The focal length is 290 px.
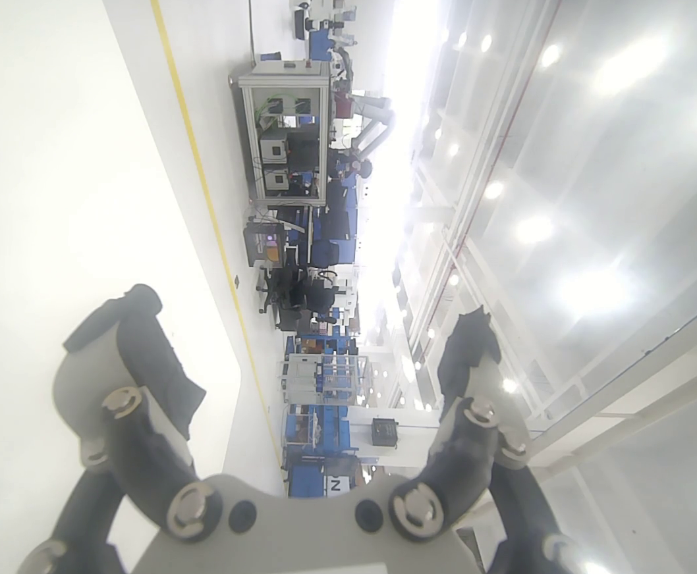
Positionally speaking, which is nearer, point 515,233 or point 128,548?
point 128,548

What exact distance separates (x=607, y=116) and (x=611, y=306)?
2.193 metres

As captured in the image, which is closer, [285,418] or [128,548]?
[128,548]

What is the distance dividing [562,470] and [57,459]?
661.7 centimetres

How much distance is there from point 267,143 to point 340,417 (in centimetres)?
579.5

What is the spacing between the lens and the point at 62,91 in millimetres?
276

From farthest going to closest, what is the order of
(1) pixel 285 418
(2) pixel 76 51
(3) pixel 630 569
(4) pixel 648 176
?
(1) pixel 285 418 → (3) pixel 630 569 → (4) pixel 648 176 → (2) pixel 76 51

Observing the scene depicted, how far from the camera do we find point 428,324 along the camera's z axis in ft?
24.851

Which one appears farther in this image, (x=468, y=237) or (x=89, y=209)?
(x=468, y=237)

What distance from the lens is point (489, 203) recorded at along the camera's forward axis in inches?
228.56

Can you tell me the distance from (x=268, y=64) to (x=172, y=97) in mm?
1690

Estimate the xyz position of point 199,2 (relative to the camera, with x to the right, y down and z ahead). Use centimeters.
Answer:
(-106.4, -199.5, 210.5)

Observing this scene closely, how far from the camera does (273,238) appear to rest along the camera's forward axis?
321.0 cm

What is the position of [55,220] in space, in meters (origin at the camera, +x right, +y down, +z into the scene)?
(-0.291, -0.065, 0.262)

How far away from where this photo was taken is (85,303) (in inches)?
11.64

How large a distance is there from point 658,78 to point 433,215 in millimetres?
3440

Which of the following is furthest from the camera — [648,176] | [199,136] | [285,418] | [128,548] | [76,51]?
[285,418]

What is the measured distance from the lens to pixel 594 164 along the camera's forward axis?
13.243 feet

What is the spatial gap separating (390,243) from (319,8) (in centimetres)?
437.7

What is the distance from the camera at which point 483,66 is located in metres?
5.610

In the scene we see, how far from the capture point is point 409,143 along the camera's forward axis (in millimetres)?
6333

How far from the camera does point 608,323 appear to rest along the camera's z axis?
399.5 centimetres

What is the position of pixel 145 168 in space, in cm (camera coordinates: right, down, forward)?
(-30.2, -17.4, 41.5)
